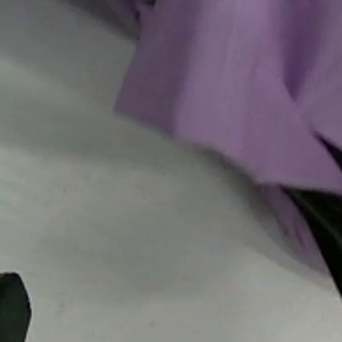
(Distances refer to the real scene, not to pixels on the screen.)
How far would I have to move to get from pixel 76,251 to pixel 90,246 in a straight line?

0.5 centimeters

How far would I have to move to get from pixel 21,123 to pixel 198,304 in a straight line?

13.7 centimeters

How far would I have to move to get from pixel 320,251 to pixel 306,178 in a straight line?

6.5 centimeters

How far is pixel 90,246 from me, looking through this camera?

21.0 centimeters

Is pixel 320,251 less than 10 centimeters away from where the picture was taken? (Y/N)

N

